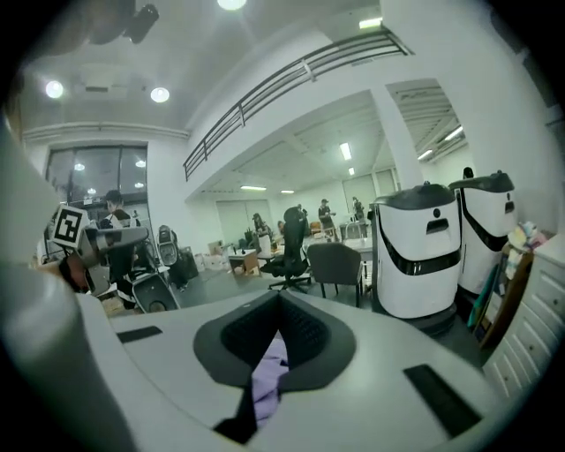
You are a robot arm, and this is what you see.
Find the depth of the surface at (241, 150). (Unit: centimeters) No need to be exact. 227cm
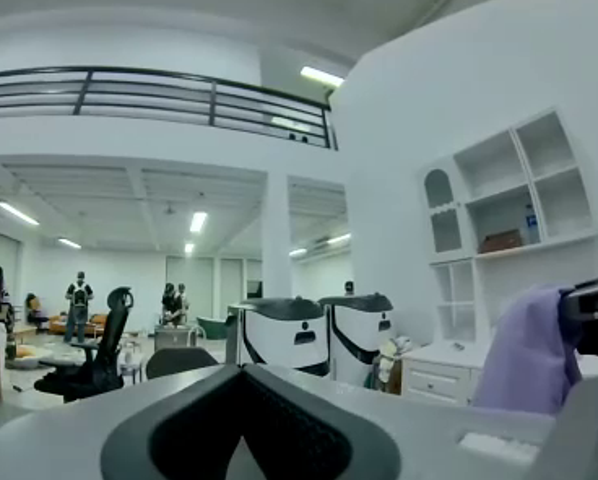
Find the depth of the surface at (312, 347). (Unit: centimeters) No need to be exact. 154cm
